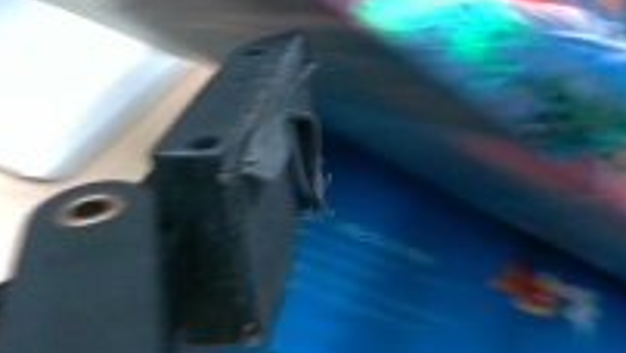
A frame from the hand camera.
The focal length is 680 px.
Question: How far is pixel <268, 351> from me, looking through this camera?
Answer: 19.6cm

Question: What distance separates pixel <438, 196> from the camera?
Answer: 23.4cm

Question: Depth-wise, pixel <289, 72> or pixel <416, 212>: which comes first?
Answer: pixel <289, 72>

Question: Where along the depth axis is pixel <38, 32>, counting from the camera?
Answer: 31.6cm

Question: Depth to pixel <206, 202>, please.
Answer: 8.2cm

